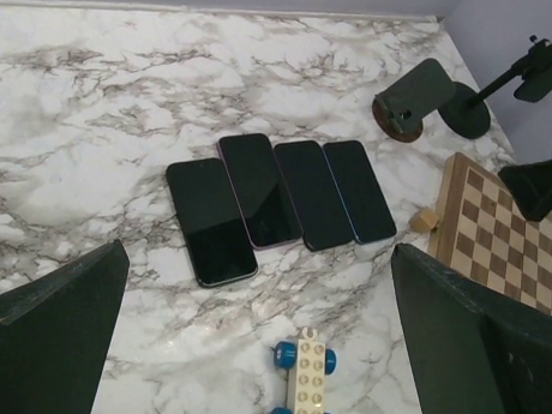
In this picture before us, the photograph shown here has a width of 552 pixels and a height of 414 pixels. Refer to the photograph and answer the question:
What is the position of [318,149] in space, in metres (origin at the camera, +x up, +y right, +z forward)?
(0.077, 0.057, 0.628)

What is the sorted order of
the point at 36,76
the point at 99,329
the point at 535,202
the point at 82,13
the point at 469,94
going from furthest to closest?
the point at 469,94 → the point at 82,13 → the point at 36,76 → the point at 535,202 → the point at 99,329

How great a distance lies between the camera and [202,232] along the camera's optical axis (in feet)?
1.679

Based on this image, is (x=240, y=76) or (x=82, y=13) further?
(x=240, y=76)

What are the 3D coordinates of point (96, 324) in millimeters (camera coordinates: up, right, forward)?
(-31, -48, 126)

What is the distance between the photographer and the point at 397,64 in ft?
2.614

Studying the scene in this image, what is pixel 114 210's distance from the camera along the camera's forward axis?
490 mm

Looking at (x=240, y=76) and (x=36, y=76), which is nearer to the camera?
(x=36, y=76)

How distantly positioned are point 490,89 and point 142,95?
551 millimetres

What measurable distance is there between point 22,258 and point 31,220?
39mm

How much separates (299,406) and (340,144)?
0.346m

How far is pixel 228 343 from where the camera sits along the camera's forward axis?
1.586 ft

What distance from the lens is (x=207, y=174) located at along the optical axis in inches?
21.35

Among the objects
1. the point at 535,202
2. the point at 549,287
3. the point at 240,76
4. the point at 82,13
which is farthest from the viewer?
the point at 549,287

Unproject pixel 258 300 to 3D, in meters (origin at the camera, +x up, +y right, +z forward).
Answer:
(-0.102, -0.019, 0.516)

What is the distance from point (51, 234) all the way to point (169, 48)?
290 mm

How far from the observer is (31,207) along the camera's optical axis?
0.457 m

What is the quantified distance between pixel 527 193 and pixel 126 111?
0.446 metres

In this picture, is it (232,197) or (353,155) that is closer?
(232,197)

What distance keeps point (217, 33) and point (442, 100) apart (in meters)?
0.329

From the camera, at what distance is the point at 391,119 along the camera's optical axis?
0.697 m

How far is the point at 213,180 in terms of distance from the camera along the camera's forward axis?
0.542 meters

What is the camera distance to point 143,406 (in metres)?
0.428
